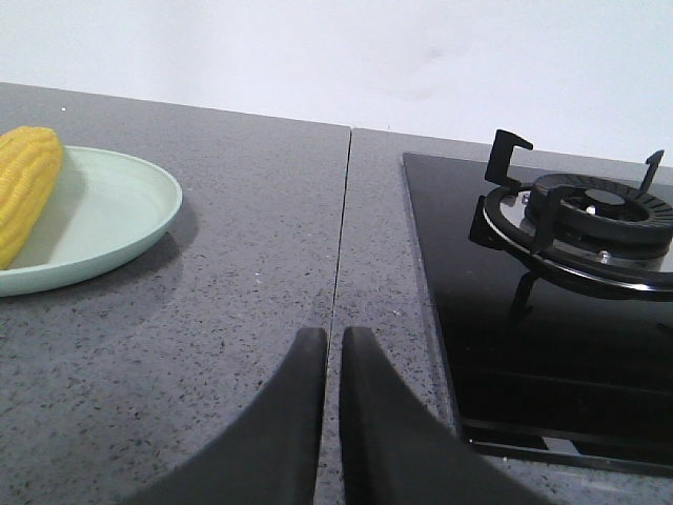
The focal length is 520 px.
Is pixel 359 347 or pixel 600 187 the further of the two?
pixel 600 187

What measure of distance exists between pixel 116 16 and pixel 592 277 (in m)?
0.62

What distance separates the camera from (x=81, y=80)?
692 millimetres

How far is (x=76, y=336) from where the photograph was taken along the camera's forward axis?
0.26m

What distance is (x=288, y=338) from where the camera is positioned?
272 mm

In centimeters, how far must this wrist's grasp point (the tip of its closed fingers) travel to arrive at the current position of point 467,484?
6.1

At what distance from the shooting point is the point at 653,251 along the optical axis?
0.39 m

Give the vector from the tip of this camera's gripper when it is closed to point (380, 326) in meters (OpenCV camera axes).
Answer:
(0.024, 0.021, 0.170)

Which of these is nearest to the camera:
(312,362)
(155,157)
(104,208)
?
(312,362)

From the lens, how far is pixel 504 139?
463 millimetres

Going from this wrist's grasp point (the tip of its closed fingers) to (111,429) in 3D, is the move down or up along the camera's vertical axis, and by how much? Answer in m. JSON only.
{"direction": "down", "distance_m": 0.048}

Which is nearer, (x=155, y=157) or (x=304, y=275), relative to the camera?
(x=304, y=275)

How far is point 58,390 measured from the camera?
0.741 feet

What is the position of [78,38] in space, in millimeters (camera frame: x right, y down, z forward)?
(-333, -253, 668)

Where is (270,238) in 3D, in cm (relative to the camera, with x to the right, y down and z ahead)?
(-4.8, 0.2, 37.1)

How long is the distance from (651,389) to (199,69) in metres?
0.61

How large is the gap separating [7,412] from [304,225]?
8.95 inches

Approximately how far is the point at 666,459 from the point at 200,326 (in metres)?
0.23

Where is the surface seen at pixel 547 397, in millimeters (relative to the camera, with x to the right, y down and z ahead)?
(101, 78, 253)

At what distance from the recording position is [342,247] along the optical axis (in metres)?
0.37

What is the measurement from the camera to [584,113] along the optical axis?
67.5cm

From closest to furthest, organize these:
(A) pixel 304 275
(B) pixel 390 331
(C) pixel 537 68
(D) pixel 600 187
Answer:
(B) pixel 390 331
(A) pixel 304 275
(D) pixel 600 187
(C) pixel 537 68

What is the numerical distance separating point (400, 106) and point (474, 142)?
11.2 cm

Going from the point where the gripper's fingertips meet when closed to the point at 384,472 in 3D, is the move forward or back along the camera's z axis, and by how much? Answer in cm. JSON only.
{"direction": "back", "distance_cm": 5.7}

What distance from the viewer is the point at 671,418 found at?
0.25 metres

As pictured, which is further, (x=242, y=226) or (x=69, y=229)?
(x=242, y=226)

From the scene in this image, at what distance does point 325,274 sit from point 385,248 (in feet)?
0.20
